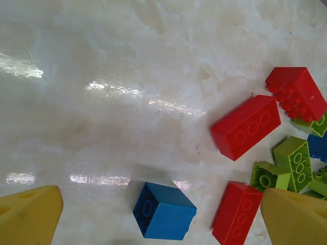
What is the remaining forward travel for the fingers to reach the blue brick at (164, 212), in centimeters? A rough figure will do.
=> 4
